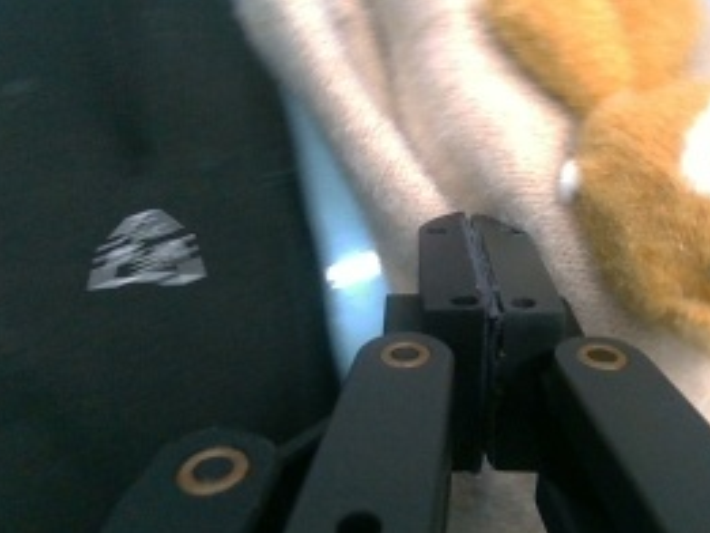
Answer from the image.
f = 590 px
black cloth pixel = (28, 311)
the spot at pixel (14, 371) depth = 3.9 inches
